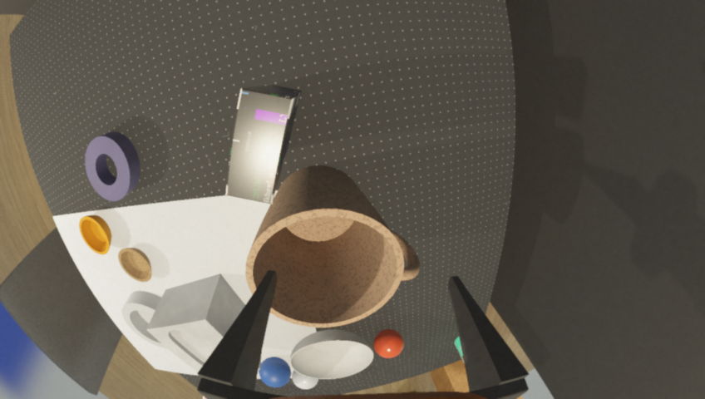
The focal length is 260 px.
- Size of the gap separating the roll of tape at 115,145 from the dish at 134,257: 6 cm
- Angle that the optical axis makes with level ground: 63°
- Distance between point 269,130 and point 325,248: 16 cm
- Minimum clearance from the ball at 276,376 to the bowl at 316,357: 2 cm
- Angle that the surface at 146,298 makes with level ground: 90°
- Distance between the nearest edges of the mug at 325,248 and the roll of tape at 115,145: 14 cm
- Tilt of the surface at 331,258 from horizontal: 84°
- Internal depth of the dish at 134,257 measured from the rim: 1 cm
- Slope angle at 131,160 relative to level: 89°
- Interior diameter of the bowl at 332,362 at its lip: 11 cm
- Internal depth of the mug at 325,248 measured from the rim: 9 cm
